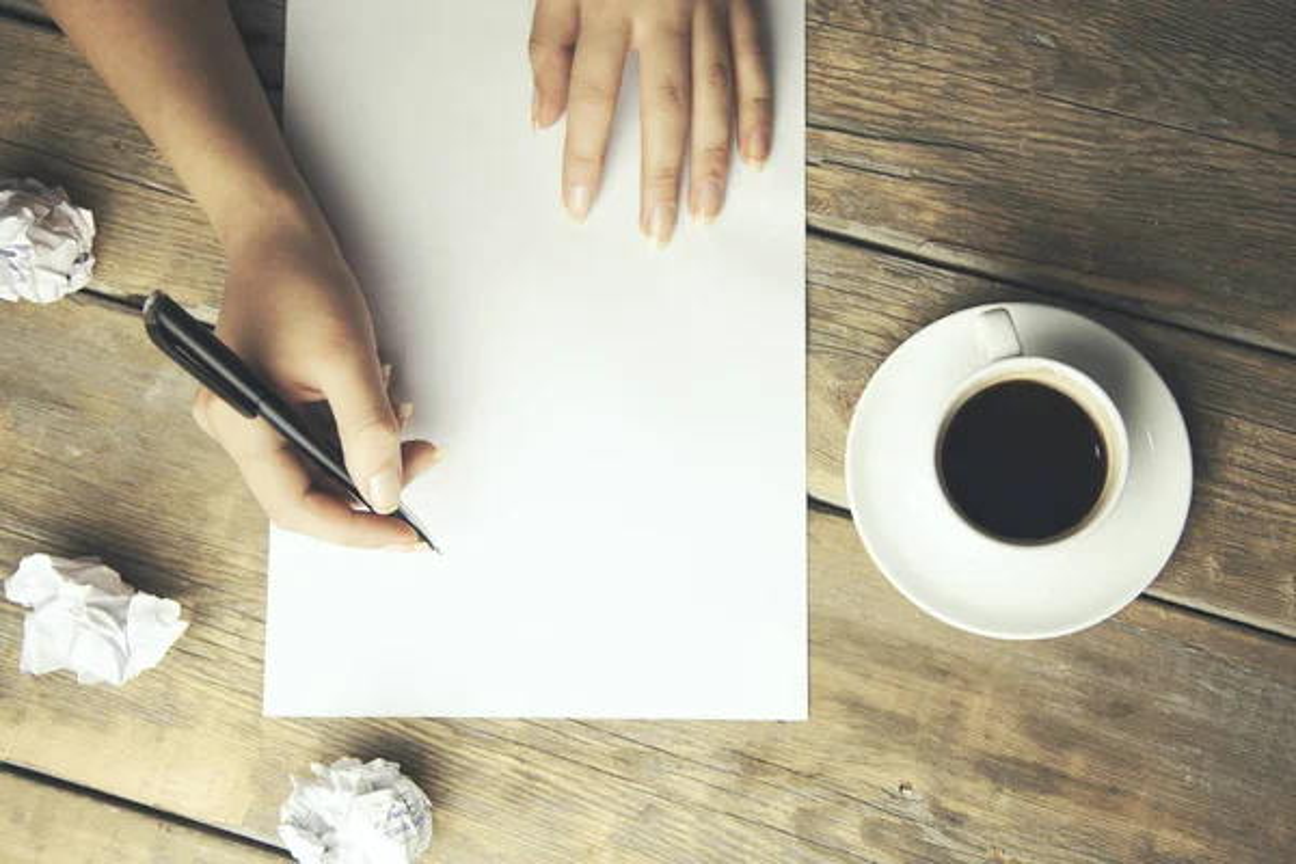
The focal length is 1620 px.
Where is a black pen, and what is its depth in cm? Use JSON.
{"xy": [247, 392], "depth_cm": 57.1}
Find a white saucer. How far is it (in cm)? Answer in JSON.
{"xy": [986, 562], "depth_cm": 64.4}
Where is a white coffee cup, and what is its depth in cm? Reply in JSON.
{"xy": [1050, 376], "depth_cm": 61.6}
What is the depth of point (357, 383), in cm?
61.6
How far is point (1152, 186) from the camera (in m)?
0.676
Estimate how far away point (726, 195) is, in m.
0.675
